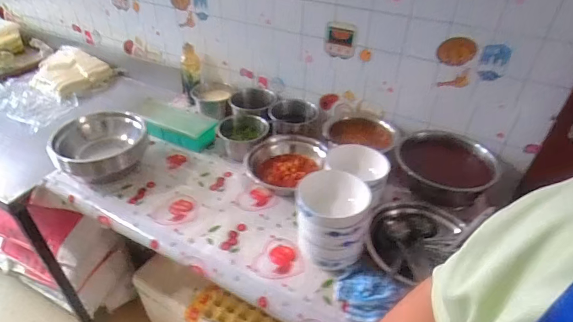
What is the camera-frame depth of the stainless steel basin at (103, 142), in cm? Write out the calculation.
Opposite edges: (46, 146), (147, 146)
Actual size across the view ~ 28.6 cm
Size in the image = 147 - 46 = 101 px
Focal length ~ 360 px
Depth = focal length * actual size / size in the image = 360 * 28.6 / 101 = 101.9 cm
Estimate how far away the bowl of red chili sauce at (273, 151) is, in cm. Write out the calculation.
Opposite edges: (242, 163), (323, 163)
Actual size across the view ~ 23.1 cm
Size in the image = 323 - 242 = 81 px
Depth = focal length * actual size / size in the image = 360 * 23.1 / 81 = 102.7 cm
